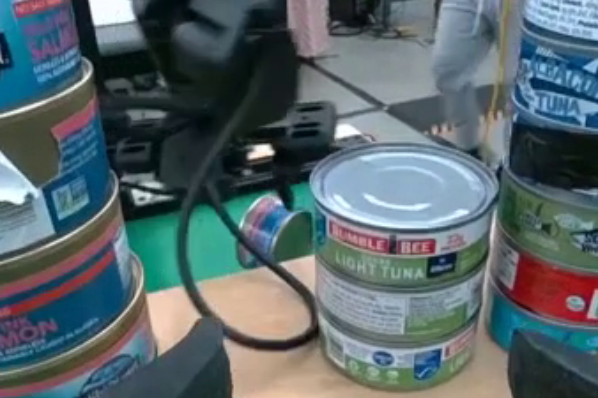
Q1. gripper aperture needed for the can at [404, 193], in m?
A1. Around 0.074 meters across.

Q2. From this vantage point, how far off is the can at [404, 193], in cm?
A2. Somewhere near 25.2 centimeters.

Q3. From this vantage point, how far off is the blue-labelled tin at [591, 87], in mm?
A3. Approximately 213 millimeters.

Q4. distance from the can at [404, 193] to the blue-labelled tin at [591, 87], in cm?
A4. The distance is about 8.4 centimeters.

